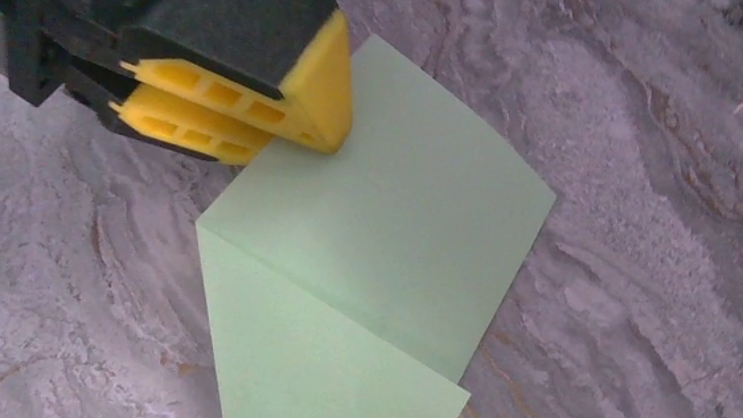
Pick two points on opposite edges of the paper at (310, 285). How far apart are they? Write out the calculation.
Physical span ≈ 9.8 cm
Endpoints: (198, 220), (461, 373)
Span in pixels = √((461 − 198)² + (373 − 220)²) = 304 px
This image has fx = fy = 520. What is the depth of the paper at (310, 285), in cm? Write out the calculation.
Depth = focal length × physical span / span in pixels = 520 × 9.8 / 304 = 16.8 cm
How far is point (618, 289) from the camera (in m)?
0.200
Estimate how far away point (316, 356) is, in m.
0.167
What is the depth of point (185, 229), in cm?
19.6
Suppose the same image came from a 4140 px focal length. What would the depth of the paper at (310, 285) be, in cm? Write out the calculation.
Depth = focal length × physical span / span in pixels = 4140 × 9.8 / 304 = 133.5 cm
